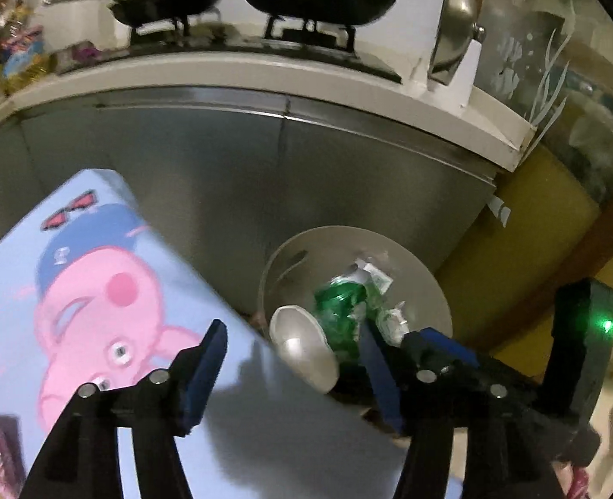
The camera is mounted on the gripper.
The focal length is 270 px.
Looking at this photo, what's the depth of the stove counter at pixel <252, 74>? Give it in centimetres. Format: JSON
Answer:
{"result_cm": 29.3}
distance camera the cartoon tablecloth at pixel <93, 304>
Give it in centimetres. Format: JSON
Answer:
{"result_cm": 16.2}
which one closer to camera, the point at <206, 451> or the trash bin at pixel <433, 286>? Format: JSON
Answer:
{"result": "point at <206, 451>"}
What's the camera's distance to the point at <190, 420>? Give it in centimetres. Format: JSON
Answer:
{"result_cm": 6.6}
Can you estimate how far the trash bin at pixel <433, 286> is from the cartoon tablecloth at pixel <93, 304>? Give it in centimetres. Format: JSON
Answer:
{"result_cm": 35.5}
Which one's nearer, the point at <205, 359> or the point at <77, 290>? Format: JSON
Answer:
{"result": "point at <205, 359>"}
depth of the point at <260, 157>
Give it in centimetres. Format: JSON
Answer:
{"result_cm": 39.7}
Let me know the depth of the point at <324, 468>. Give it in centimetres. Format: JSON
Answer:
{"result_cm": 13.3}
